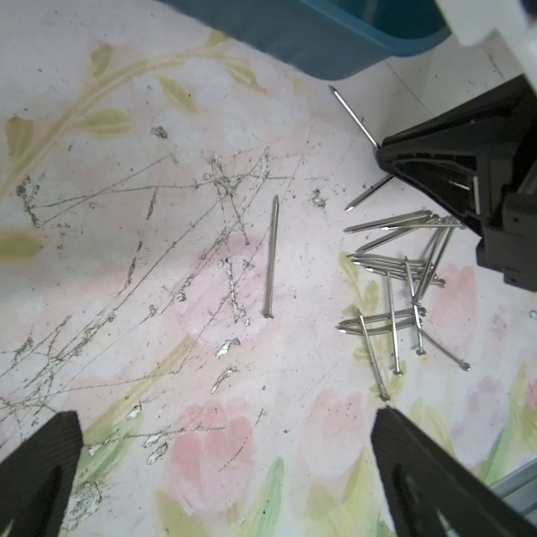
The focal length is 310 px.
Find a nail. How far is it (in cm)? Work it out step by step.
Pixel: (274, 227)
Edges: (268, 318), (274, 196)
Apparent size = √((274 - 268)² + (318 - 196)²) = 122 px
Actual size ≈ 7.5 cm
Distance from the camera = focal length × actual size / apparent size = 310 × 7.5 / 122 = 19.1 cm
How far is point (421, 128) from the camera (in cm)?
19.2
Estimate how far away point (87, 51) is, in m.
0.165
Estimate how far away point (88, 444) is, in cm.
17.9
